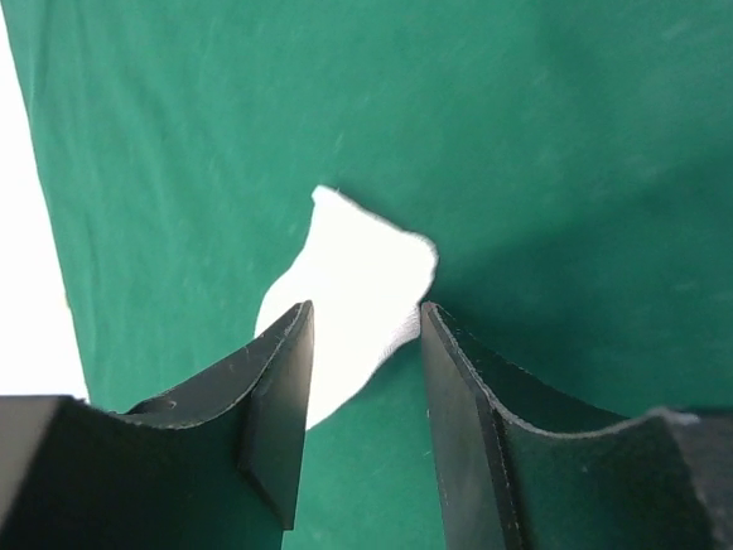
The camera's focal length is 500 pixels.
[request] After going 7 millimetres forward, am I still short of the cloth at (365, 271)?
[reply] Yes
